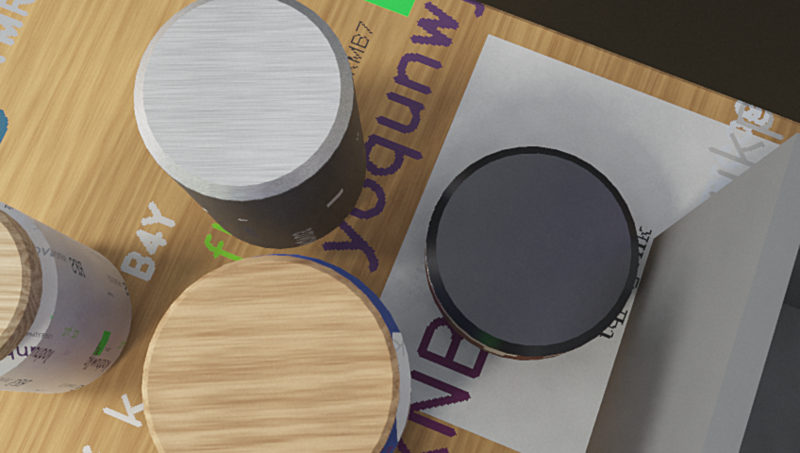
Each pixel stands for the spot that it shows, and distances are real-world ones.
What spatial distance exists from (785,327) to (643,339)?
0.083m

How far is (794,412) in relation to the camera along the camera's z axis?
0.431 m

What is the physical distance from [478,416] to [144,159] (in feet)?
0.596

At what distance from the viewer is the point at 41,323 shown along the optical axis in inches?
13.52

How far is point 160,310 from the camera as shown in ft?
1.460

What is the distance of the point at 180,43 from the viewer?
0.350m

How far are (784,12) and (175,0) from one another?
53.7 centimetres

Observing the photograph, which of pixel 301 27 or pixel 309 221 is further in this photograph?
pixel 309 221

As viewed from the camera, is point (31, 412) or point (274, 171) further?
point (31, 412)

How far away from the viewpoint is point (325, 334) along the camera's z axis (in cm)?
30.2

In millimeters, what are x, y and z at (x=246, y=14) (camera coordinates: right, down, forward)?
(-52, -71, 352)

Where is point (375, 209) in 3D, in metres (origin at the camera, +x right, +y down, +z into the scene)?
(-0.010, -0.008, 0.452)

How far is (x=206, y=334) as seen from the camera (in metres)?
0.302

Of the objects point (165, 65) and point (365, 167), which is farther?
point (365, 167)

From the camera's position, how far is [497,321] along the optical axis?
408mm

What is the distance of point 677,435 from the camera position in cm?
29.5
